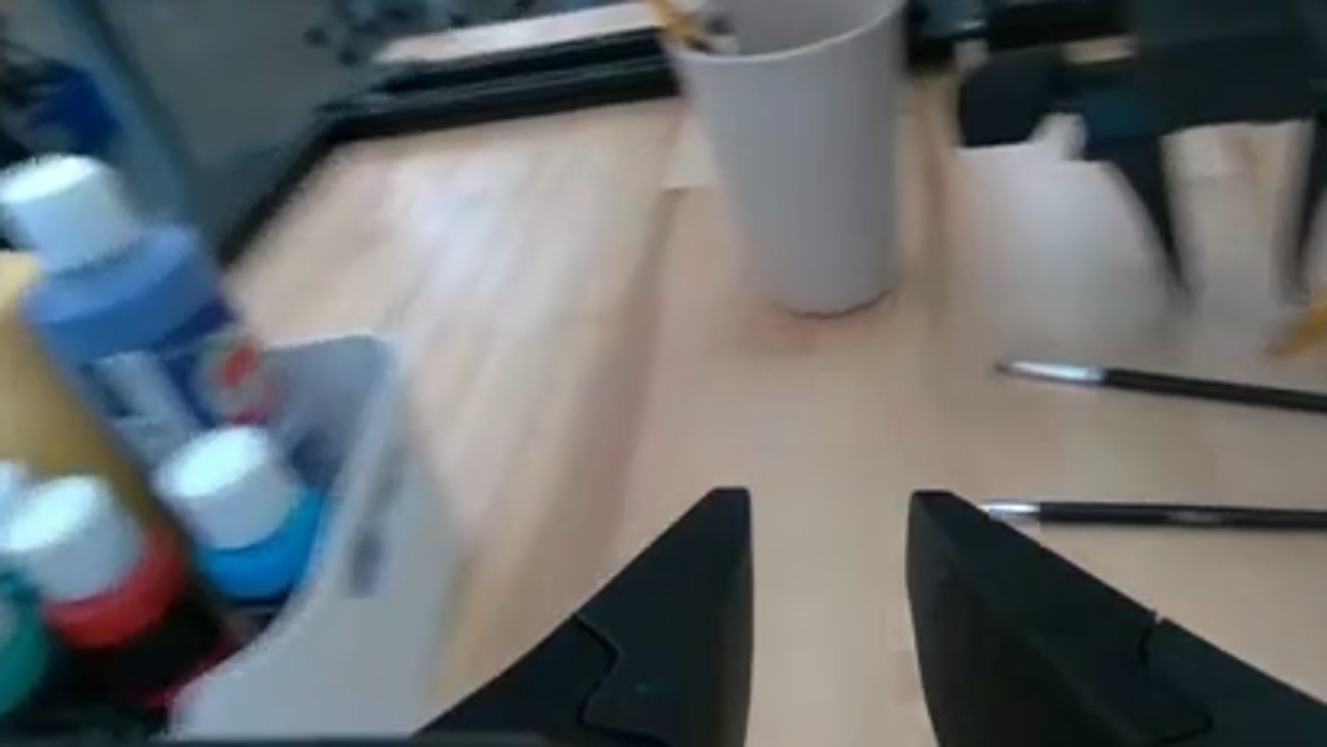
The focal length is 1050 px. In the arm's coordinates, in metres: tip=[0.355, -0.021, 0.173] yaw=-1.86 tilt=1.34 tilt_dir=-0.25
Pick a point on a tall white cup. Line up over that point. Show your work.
Tall white cup: at (800, 98)
Spot straight below the gripper: below the image
Offset right in the image ≈ 0.003 m
Offset up in the image ≈ 0.265 m
Image right, in the arm's axes = (cos(yaw), sin(yaw)) = (cos(-1.86), sin(-1.86)) = (-0.285, -0.958)
Image up, in the arm's axes = (-sin(yaw), cos(yaw)) = (0.958, -0.285)
Move = offset right · image right + offset up · image up = 0.003 · (-0.285, -0.958) + 0.265 · (0.958, -0.285) = (0.253, -0.078) m
Goal = tip + move = (0.355, -0.021) + (0.253, -0.078) = (0.608, -0.099) m
Length of the move = √(0.253² + (-0.078)²) = 0.265 m
Lined up before the move (within 0.02 m)? 0.265 ≥ 0.02, so no
